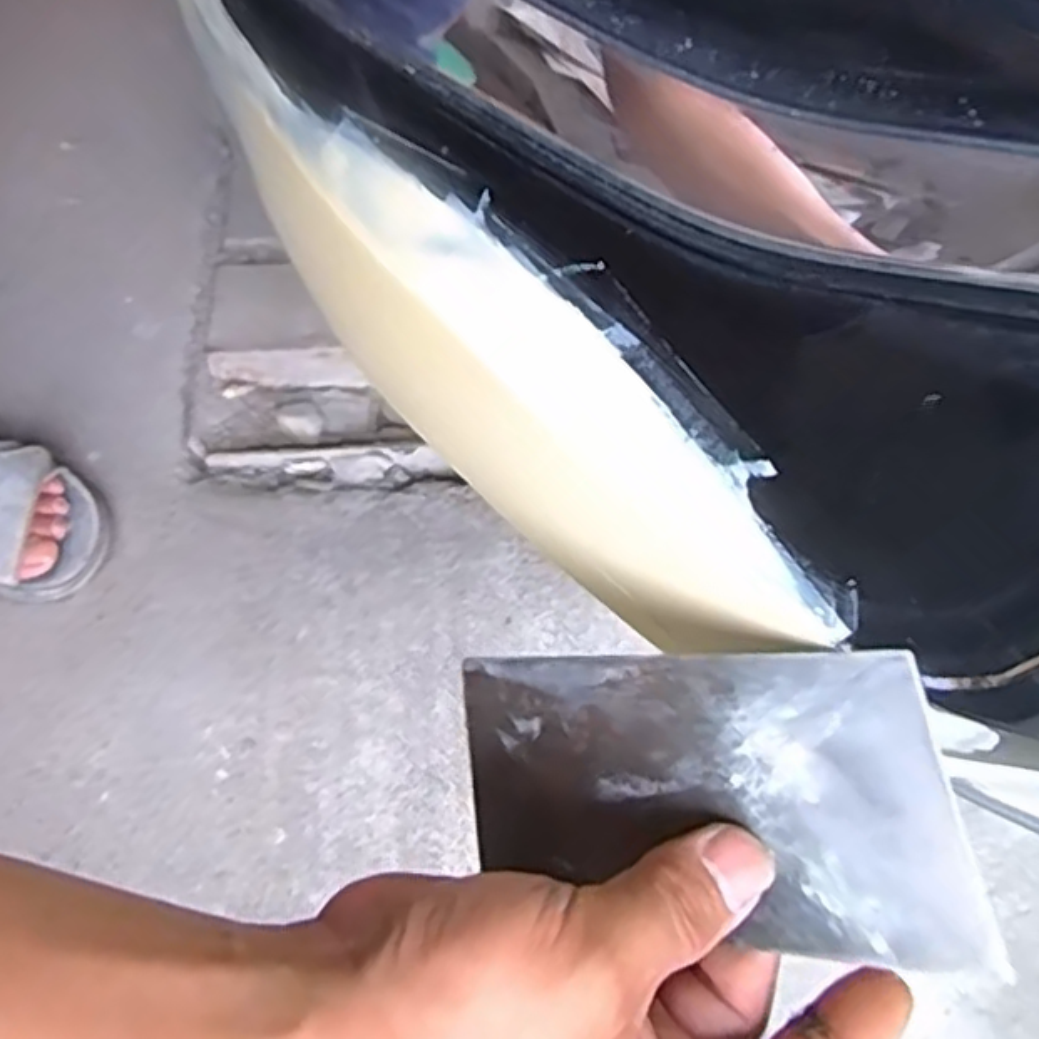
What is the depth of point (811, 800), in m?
0.247
